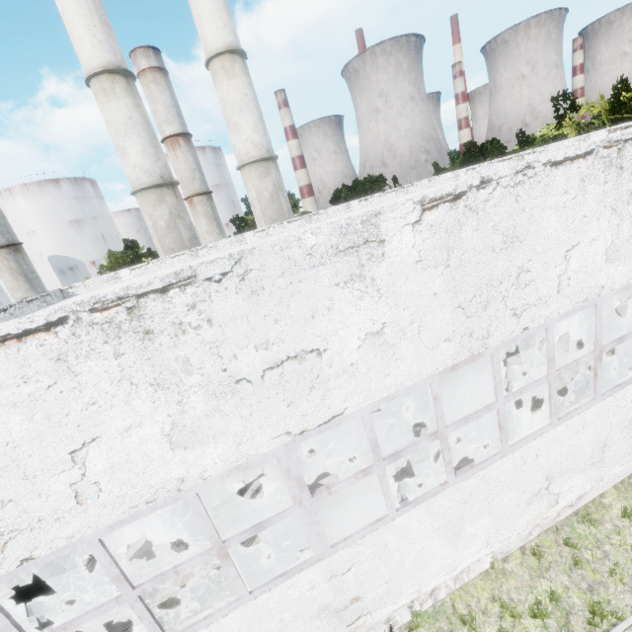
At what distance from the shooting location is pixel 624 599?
19.4 ft

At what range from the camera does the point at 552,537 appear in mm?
7145

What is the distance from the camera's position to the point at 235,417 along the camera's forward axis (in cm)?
431

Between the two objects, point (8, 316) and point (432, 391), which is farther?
point (8, 316)

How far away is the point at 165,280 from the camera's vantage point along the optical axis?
3.66m

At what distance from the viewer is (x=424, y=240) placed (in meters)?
4.61

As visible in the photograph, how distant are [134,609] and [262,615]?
2.00 m

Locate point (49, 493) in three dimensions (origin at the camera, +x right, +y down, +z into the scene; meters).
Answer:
(-3.19, 2.12, 3.79)

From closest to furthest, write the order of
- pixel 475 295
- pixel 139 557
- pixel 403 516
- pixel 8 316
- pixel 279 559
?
pixel 475 295 < pixel 403 516 < pixel 279 559 < pixel 139 557 < pixel 8 316

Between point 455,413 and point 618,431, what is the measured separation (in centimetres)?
463

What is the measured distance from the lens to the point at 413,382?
16.8ft

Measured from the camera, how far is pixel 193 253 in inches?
803

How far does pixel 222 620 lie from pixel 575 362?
7857 mm

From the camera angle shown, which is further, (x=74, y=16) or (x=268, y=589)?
(x=74, y=16)

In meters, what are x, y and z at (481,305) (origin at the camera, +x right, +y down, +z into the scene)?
(2.73, -0.17, 5.21)

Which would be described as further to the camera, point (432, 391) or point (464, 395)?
point (464, 395)

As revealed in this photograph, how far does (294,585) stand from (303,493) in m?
1.76

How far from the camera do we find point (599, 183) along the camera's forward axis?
5426mm

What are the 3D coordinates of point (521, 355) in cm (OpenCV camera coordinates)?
(885, 168, 1358)

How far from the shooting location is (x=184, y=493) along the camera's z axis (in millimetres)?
4363

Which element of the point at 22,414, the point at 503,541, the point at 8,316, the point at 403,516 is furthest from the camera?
the point at 8,316

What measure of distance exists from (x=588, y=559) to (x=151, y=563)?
10986 millimetres

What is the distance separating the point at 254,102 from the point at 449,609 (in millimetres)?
25181
